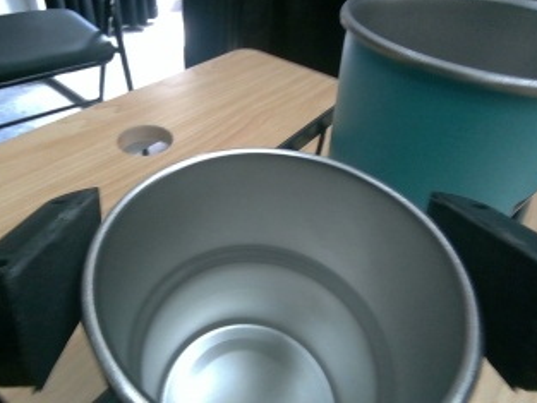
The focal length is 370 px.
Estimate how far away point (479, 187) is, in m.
0.10
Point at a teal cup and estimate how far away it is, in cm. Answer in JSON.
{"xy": [453, 112], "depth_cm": 9.3}
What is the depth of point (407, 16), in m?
0.14
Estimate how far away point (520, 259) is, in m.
0.07
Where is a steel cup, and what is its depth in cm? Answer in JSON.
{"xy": [273, 282], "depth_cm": 10.6}
